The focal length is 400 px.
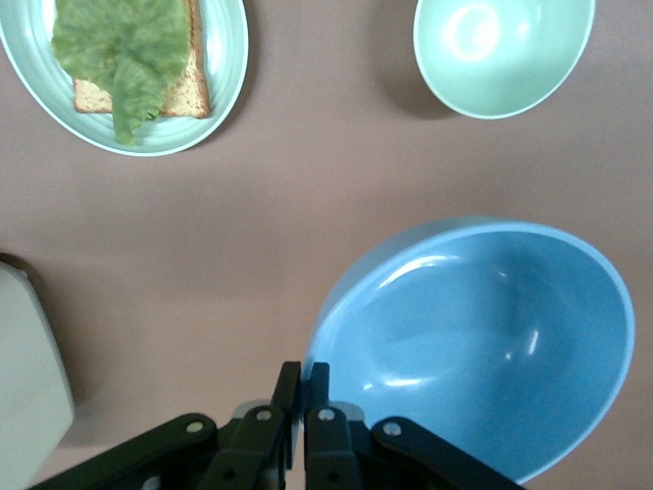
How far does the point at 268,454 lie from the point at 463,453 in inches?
1.93

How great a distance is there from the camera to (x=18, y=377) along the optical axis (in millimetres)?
397

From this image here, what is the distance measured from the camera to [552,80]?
1.044ft

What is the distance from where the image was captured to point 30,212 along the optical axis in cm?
40.4

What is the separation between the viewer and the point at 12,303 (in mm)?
397

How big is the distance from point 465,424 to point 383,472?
0.108 metres

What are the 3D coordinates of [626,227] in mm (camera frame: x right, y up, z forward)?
(322, 24, 425)

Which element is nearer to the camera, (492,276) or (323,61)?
(492,276)

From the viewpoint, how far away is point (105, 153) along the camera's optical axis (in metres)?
0.383

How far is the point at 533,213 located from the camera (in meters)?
0.416

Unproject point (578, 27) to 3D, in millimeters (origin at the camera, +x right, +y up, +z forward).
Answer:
(194, 173, 306)

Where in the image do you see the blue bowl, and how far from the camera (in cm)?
[480, 342], 20.0 cm

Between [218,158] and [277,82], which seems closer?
[277,82]

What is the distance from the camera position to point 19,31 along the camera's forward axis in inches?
12.84

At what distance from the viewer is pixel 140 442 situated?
0.336ft

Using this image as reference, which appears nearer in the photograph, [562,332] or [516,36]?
[562,332]

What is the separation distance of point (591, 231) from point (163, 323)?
0.491m

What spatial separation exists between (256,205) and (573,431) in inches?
12.70
